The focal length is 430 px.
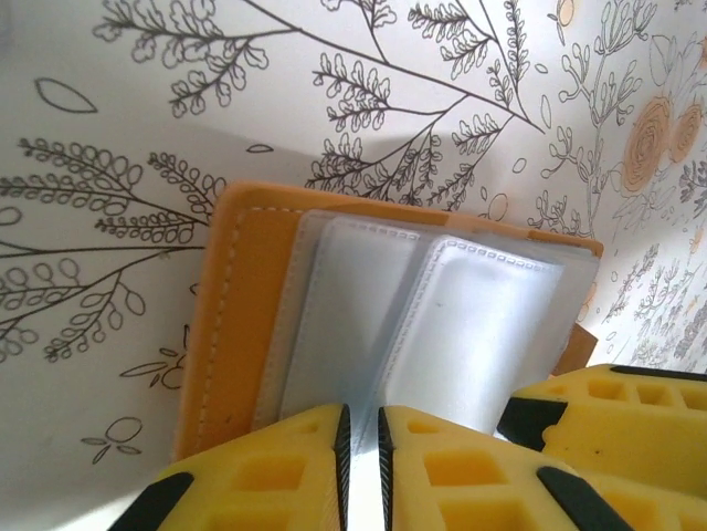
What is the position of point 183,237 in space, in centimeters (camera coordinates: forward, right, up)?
(7.4, -3.0, 0.5)

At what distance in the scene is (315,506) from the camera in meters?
0.055

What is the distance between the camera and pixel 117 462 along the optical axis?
0.081 meters

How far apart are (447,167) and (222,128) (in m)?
0.058

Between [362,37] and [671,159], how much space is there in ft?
0.607

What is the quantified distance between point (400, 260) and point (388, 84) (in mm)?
37

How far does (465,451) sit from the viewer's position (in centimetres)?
6.9

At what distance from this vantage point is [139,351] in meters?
0.077

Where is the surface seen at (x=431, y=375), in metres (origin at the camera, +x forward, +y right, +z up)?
(0.109, 0.019, -0.028)

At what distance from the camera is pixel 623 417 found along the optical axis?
11.6cm

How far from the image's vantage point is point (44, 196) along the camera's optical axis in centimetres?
6.0

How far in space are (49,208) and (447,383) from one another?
0.095 metres

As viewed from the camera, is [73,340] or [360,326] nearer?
[73,340]

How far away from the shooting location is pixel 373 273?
89mm

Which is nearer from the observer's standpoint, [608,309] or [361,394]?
[361,394]

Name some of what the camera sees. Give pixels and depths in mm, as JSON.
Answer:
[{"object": "small tan-orange folding card holder", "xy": [238, 300], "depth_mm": 80}]

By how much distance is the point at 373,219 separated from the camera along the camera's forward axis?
0.297ft

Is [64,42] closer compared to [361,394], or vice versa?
[64,42]
